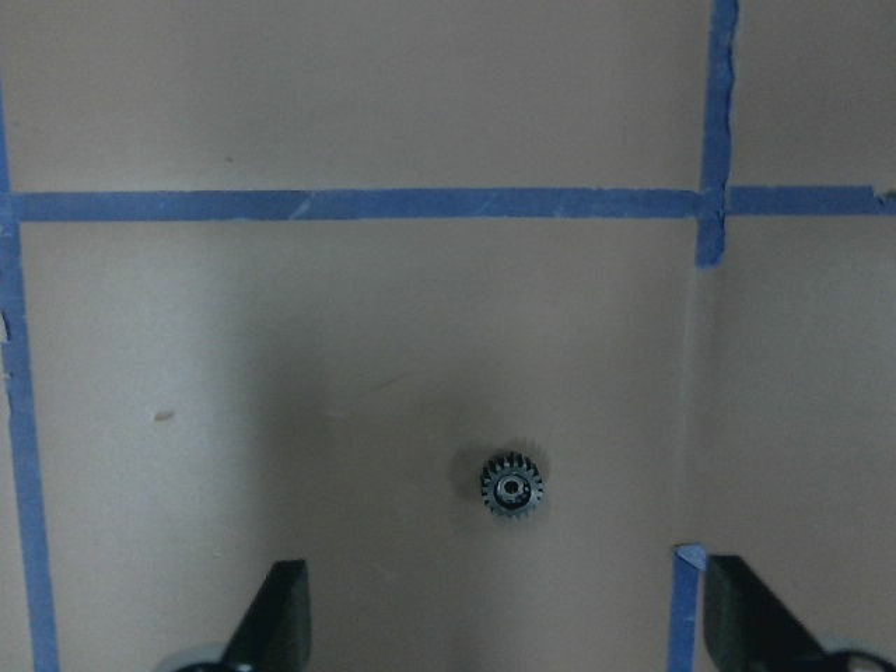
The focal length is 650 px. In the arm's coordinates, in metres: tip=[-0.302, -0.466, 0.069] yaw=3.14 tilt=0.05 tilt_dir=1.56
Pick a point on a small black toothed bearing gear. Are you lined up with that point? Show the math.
Small black toothed bearing gear: at (511, 482)
Going straight down, the gripper lands at: (486, 468)
Offset right in the picture ≈ 0.009 m
Offset up in the picture ≈ -0.006 m
Picture right, in the arm's axes = (cos(yaw), sin(yaw)) = (cos(3.14), sin(3.14)) = (-1.000, 0.002)
Picture up, in the arm's axes = (-sin(yaw), cos(yaw)) = (-0.002, -1.000)
Move = offset right × picture right + offset up × picture up = 0.009 × (-1.000, 0.002) + (-0.006) × (-0.002, -1.000) = (-0.009, 0.006) m
Target = tip + move = (-0.302, -0.466) + (-0.009, 0.006) = (-0.311, -0.460) m
Distance to move = √((-0.009)² + 0.006²) = 0.011 m
Lined up (within 0.02 m)? 0.011 < 0.02, so yes
